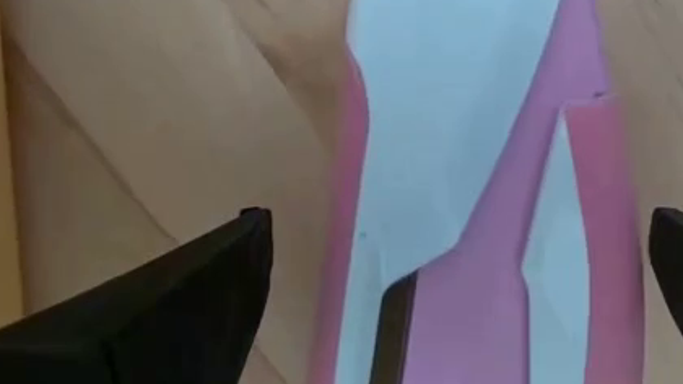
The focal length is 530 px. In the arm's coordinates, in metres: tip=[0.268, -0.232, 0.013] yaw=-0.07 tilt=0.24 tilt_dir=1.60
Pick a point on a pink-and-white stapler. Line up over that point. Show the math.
Pink-and-white stapler: at (464, 173)
Going straight down, the gripper lands at: (469, 236)
Offset right in the image ≈ -0.002 m
Offset up in the image ≈ 0.017 m
Image right, in the arm's axes = (cos(yaw), sin(yaw)) = (cos(-0.07), sin(-0.07)) = (0.998, -0.070)
Image up, in the arm's axes = (-sin(yaw), cos(yaw)) = (0.070, 0.998)
Move = offset right · image right + offset up · image up = -0.002 · (0.998, -0.070) + 0.017 · (0.070, 0.998) = (-0.001, 0.017) m
Target = tip + move = (0.268, -0.232) + (-0.001, 0.017) = (0.267, -0.215) m
Length of the move = √((-0.001)² + 0.017²) = 0.017 m
Lined up to begin with (within 0.02 m)? 0.017 < 0.02, so yes
